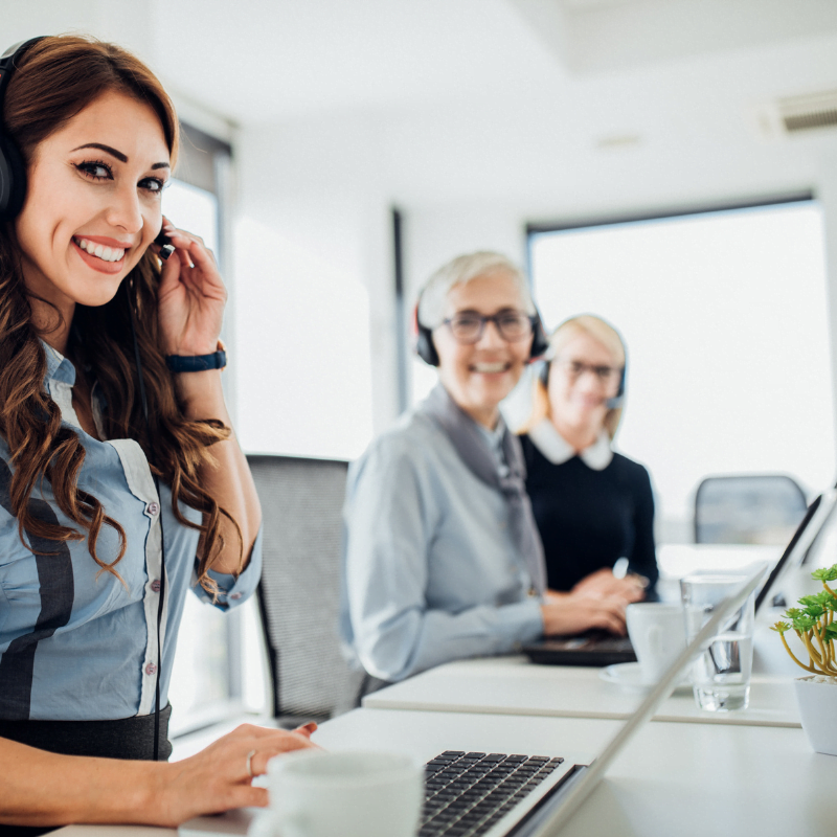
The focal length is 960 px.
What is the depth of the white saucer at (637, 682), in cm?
129.7
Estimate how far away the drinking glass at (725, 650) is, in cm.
111.8
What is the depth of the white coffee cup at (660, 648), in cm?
124.7
